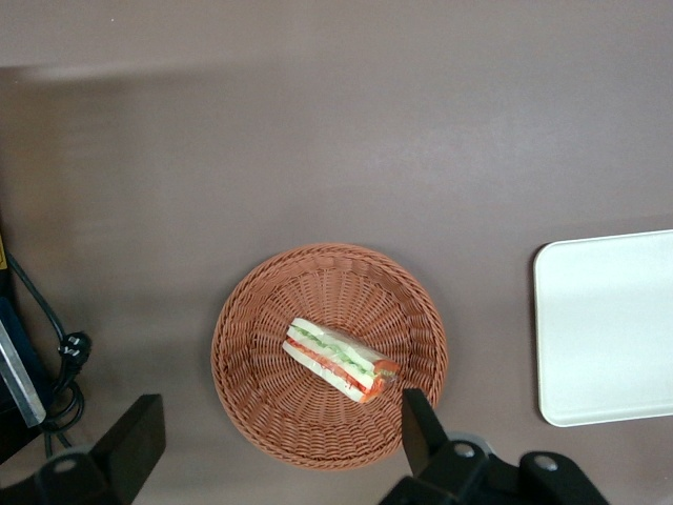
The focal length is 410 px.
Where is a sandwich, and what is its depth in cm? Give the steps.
Pixel: (339, 361)
Opposite edges: (325, 380), (351, 338)
Span in the image = √((351 - 325)² + (380 - 338)²) = 49 px
Physical span ≈ 5.6 cm
Depth = focal length × physical span / span in the image = 410 × 5.6 / 49 = 46.9 cm
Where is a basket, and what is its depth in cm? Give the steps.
Pixel: (247, 395)
Opposite edges: (251, 442), (403, 269)
Span in the image = √((403 - 251)² + (442 - 269)²) = 230 px
Physical span ≈ 29.1 cm
Depth = focal length × physical span / span in the image = 410 × 29.1 / 230 = 51.9 cm
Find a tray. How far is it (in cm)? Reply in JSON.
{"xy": [610, 327], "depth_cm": 56.4}
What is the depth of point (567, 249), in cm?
55.0
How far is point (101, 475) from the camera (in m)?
0.099
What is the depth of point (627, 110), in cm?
53.4
